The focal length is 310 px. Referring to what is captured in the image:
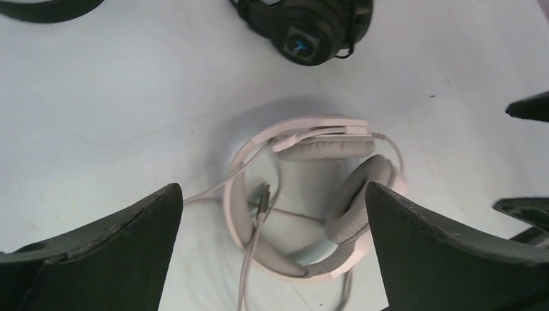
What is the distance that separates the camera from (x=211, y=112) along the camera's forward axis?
0.40 m

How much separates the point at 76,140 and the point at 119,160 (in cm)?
5.2

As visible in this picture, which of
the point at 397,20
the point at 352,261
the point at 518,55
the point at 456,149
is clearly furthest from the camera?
the point at 518,55

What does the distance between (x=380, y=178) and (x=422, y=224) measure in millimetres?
244

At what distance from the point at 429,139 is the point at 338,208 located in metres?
0.22

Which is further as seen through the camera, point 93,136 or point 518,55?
point 518,55

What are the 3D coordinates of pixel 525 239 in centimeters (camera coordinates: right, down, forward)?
(39.9, 13.3, 47.4)

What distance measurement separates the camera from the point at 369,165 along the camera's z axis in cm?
35.0

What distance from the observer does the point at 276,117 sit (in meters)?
0.42

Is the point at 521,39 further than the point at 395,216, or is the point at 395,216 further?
the point at 521,39

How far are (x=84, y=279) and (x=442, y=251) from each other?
9.0 centimetres

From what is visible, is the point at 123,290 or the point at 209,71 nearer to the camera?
the point at 123,290

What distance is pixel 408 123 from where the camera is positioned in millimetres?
468

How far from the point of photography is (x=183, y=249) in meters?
0.35

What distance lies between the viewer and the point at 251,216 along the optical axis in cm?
37.8

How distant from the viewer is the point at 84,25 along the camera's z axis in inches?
14.98

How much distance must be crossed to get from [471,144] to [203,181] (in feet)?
1.40

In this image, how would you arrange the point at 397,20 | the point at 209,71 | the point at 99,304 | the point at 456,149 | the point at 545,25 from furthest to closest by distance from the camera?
the point at 545,25, the point at 397,20, the point at 456,149, the point at 209,71, the point at 99,304

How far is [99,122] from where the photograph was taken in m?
0.36

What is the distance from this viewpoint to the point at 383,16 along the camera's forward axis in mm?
505

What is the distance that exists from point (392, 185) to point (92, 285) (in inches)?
11.83

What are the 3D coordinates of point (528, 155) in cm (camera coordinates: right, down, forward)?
(43.7, 0.0, 51.4)

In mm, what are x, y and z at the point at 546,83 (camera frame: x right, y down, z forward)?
(520, -137, 568)
